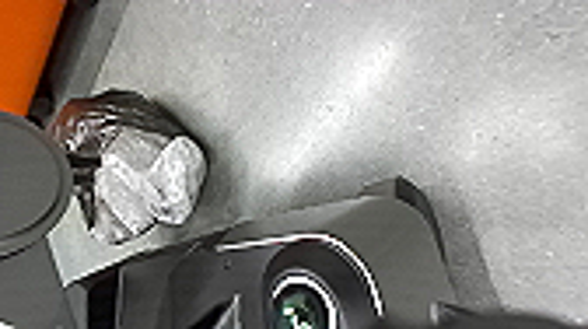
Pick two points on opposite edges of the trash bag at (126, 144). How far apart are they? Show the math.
True size ≈ 28.1 cm
Opposite edges: (106, 94), (157, 221)
Apparent size = √((157 - 106)² + (221 - 94)²) = 137 px
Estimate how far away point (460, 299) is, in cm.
41.9
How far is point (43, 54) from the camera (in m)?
0.931
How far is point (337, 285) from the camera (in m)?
0.214
